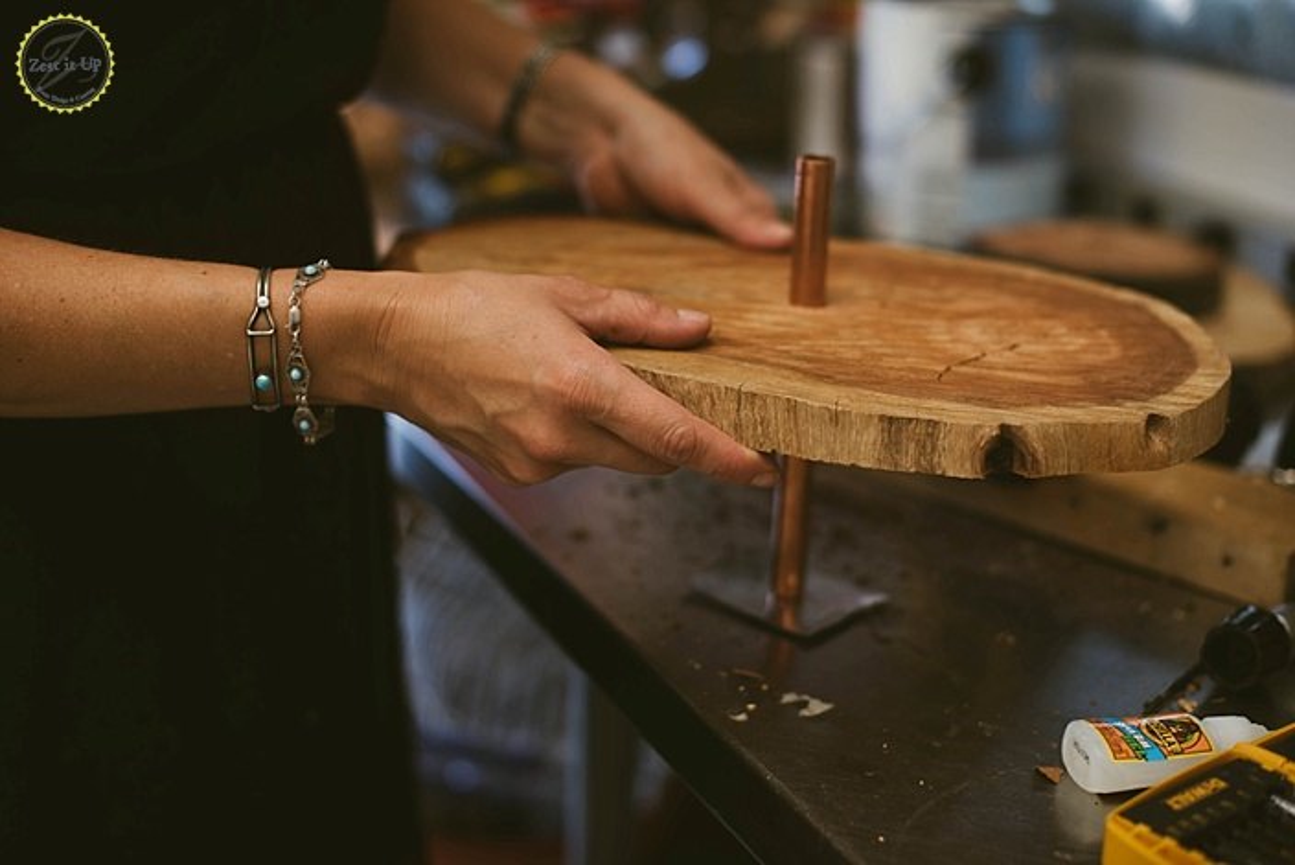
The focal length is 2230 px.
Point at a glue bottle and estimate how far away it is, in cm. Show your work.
Location: (1146, 748)
Edge pixels: (1062, 761), (1266, 727)
Size in the image = sqrt((1266 - 1062)^2 + (761 - 727)^2) = 207 px
Physical size: about 7.9 cm
Depth = focal length * physical size / size in the image = 2230 * 7.9 / 207 = 85.1 cm
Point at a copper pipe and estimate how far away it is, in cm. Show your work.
Location: (802, 297)
Edge pixels: (784, 613), (817, 157)
Size in the image = sqrt((817 - 784)^2 + (613 - 157)^2) = 457 px
Physical size: about 20.3 cm
Depth = focal length * physical size / size in the image = 2230 * 20.3 / 457 = 99.1 cm
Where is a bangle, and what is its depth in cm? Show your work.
Location: (298, 363)
Edge pixels: (300, 267), (308, 444)
Size in the image = sqrt((308 - 300)^2 + (444 - 267)^2) = 177 px
Physical size: about 7.3 cm
Depth = focal length * physical size / size in the image = 2230 * 7.3 / 177 = 92.0 cm
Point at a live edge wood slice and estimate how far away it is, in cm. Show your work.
Location: (889, 348)
Edge pixels: (396, 253), (1220, 415)
Size in the image = sqrt((1220 - 396)^2 + (415 - 253)^2) = 840 px
Physical size: about 34.7 cm
Depth = focal length * physical size / size in the image = 2230 * 34.7 / 840 = 92.1 cm
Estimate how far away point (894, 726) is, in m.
0.927
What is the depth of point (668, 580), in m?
1.060
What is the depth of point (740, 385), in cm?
87.2
